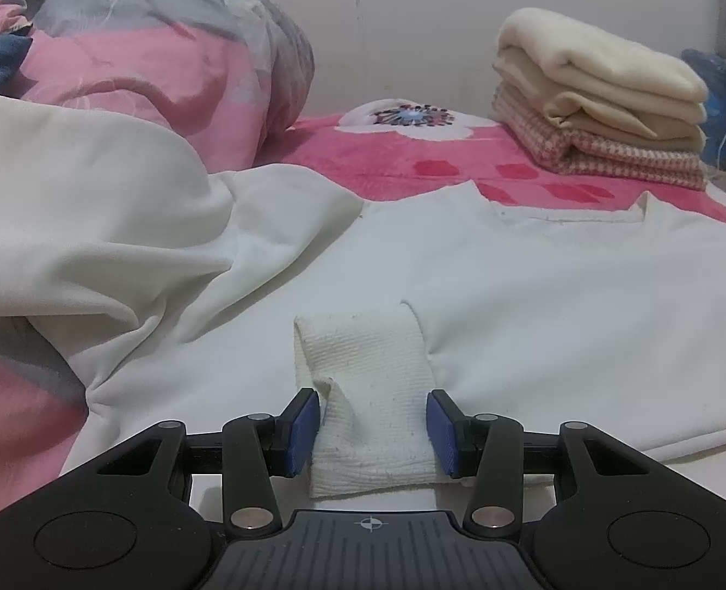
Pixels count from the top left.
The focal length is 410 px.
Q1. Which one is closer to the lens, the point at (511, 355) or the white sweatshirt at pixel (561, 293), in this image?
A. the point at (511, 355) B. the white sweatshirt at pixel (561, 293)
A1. A

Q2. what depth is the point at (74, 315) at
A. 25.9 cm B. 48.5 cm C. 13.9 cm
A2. C

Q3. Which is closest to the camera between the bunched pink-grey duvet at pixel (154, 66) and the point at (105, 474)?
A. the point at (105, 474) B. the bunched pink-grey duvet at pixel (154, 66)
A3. A

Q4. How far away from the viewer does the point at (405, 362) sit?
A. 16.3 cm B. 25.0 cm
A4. A

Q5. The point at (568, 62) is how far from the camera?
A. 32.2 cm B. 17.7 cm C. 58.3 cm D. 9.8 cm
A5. A

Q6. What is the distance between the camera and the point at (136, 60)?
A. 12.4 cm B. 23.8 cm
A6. B

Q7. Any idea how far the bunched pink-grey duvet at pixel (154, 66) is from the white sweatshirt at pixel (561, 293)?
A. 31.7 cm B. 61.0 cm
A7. A

